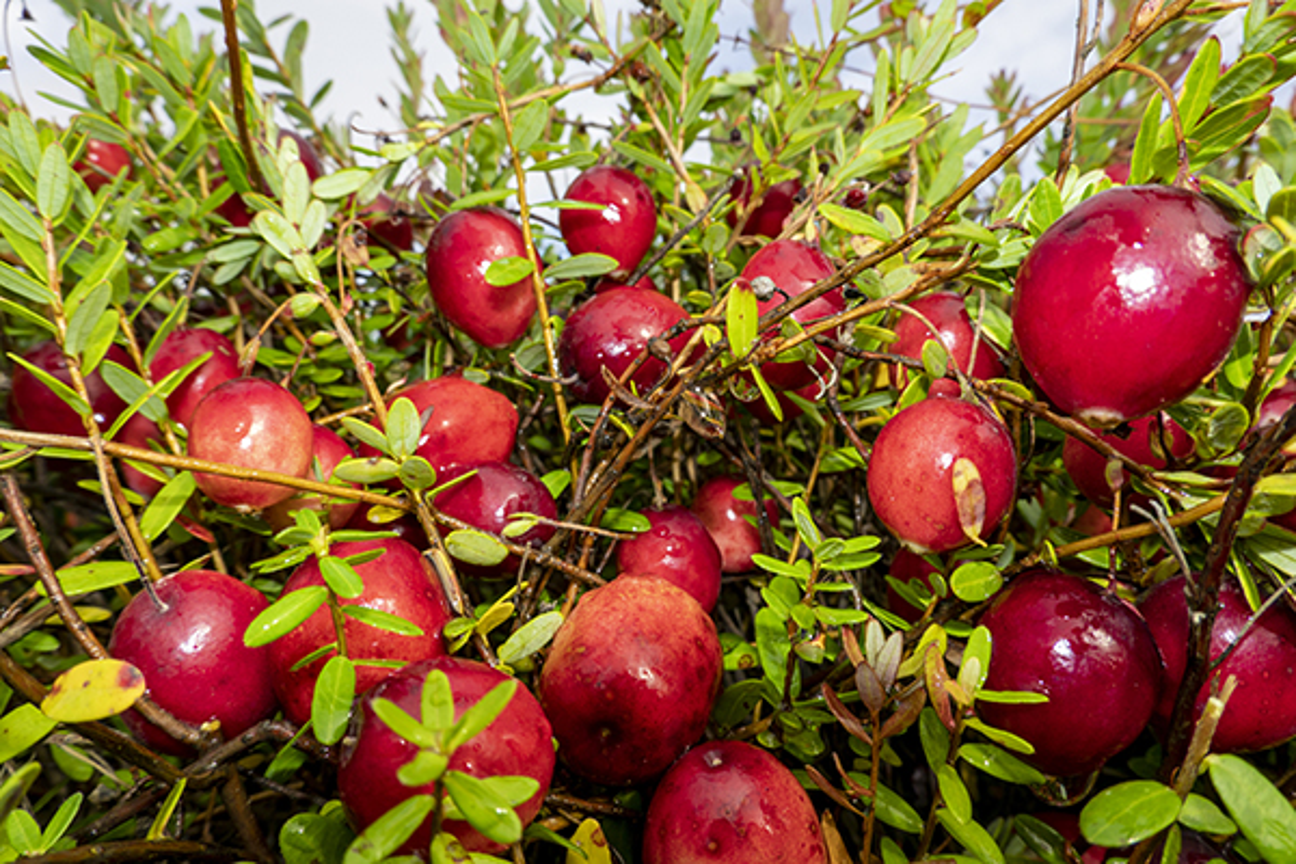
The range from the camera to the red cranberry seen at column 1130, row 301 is 3in.
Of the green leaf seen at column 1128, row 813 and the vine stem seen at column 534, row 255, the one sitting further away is the vine stem.
